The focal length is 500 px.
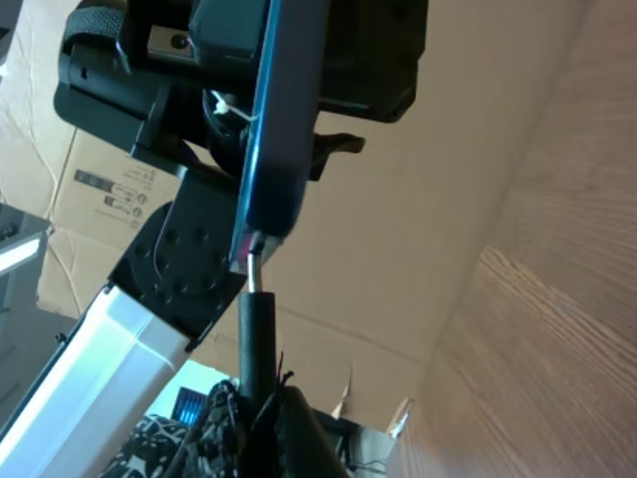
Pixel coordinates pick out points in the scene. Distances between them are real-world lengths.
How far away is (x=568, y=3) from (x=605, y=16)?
6.9cm

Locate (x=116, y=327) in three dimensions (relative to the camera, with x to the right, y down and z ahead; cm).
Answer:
(-10.2, 4.5, 24.7)

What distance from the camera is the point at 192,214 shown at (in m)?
0.232

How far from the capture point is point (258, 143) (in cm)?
7.1

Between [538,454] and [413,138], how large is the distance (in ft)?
1.534

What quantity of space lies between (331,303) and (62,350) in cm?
61.1

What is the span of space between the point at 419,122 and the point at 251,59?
680 millimetres

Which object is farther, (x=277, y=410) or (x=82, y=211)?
(x=82, y=211)

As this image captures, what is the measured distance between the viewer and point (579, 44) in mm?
762

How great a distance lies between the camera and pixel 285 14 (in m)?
0.076

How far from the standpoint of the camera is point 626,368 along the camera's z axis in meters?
0.445

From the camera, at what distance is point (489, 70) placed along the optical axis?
2.555ft

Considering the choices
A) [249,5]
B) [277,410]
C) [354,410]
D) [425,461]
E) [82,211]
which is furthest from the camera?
[354,410]

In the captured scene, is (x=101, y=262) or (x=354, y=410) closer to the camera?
(x=101, y=262)

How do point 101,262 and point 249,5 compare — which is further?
point 101,262

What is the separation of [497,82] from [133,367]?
0.712m

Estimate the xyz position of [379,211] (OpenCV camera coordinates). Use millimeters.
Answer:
(96, -45, 816)

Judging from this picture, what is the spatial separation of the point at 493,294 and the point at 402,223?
0.176m

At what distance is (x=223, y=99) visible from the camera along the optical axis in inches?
7.66

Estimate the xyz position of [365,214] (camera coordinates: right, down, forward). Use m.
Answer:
(0.074, -0.040, 0.817)

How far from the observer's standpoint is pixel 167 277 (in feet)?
0.782

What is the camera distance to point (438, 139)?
795 mm

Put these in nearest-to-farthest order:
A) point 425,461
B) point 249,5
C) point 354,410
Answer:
point 249,5, point 425,461, point 354,410
